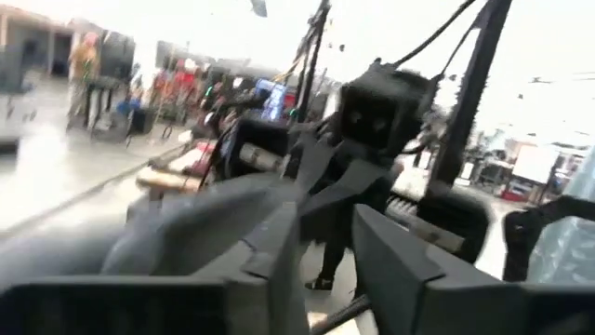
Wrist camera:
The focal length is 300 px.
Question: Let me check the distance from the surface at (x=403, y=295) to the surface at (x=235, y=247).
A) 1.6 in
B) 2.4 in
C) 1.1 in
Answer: A

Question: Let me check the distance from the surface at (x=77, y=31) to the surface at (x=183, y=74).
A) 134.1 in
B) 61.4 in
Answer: B

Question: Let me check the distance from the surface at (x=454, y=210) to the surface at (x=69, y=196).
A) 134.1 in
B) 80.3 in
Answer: A

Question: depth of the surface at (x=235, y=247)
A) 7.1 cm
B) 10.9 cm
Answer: A

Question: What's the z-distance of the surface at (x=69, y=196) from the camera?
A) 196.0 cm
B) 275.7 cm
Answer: B

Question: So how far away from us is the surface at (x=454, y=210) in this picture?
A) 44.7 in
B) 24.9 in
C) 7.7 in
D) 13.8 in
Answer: C

